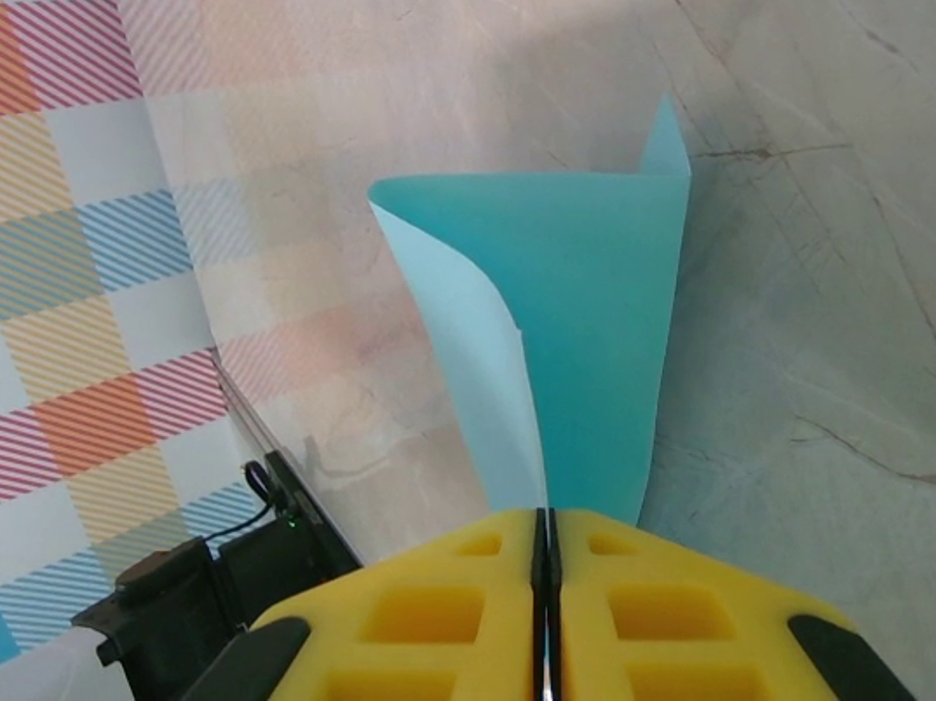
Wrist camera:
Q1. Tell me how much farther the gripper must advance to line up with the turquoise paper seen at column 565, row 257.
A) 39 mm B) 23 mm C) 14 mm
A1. A

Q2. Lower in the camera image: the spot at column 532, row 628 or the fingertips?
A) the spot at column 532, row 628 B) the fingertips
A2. A

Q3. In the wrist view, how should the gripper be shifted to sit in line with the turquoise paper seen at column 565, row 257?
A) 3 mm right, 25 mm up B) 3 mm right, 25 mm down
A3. A

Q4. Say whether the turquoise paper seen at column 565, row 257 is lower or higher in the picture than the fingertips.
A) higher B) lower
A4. A

